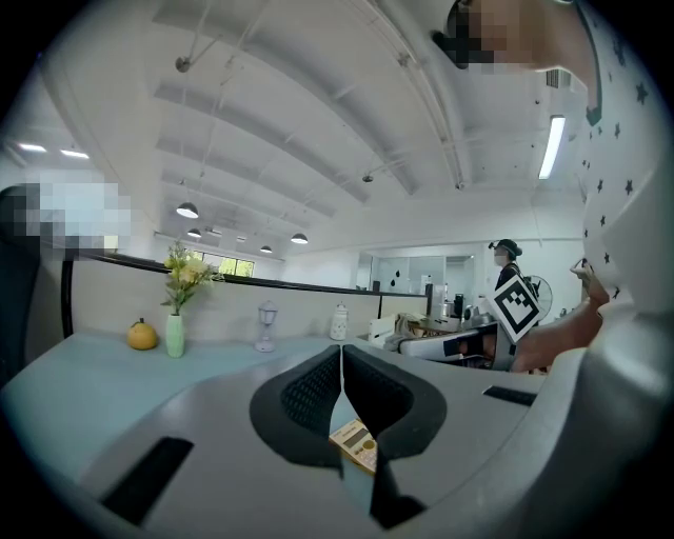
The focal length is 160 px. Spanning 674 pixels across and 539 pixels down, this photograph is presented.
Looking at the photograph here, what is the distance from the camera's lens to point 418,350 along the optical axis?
173 mm

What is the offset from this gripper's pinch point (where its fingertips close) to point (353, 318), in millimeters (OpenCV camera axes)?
(99, 298, 969)

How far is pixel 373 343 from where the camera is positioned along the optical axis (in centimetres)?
93.0

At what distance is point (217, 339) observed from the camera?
494mm

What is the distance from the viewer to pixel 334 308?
37.32 inches

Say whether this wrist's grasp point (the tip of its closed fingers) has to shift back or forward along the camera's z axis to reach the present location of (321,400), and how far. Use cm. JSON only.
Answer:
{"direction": "back", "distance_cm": 3.3}

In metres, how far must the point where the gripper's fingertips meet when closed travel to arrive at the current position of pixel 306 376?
0.04

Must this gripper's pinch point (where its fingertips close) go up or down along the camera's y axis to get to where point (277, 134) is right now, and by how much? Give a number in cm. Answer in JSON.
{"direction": "up", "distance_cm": 271.1}

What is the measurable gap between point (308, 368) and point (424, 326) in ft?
5.49

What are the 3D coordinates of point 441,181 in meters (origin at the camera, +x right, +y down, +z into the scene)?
(2.398, -2.009, 3.033)

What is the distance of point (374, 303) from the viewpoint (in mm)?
1283

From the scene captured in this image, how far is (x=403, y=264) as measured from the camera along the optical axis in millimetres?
4832

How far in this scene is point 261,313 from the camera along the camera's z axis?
533mm

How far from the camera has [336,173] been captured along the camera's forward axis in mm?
3631

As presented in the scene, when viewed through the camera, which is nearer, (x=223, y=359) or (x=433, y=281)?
(x=223, y=359)

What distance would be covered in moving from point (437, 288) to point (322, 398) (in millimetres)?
5169

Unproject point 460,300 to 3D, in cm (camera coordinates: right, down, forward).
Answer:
(368.7, 97.4, 404.9)

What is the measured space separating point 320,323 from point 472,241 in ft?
11.83

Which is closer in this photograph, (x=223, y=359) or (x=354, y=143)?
(x=223, y=359)

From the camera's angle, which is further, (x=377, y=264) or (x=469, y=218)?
(x=377, y=264)

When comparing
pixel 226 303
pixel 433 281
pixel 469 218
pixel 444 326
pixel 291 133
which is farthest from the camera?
pixel 433 281

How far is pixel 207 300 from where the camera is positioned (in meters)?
0.48

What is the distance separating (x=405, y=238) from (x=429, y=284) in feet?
4.45

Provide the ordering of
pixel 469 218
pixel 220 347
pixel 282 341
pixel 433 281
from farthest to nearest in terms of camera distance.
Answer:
pixel 433 281
pixel 469 218
pixel 282 341
pixel 220 347

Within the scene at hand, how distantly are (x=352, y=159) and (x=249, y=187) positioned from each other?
2978 mm

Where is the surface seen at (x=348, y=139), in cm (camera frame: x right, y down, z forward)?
(18.9, -243.0, 251.5)

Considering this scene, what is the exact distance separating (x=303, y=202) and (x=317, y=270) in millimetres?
2272
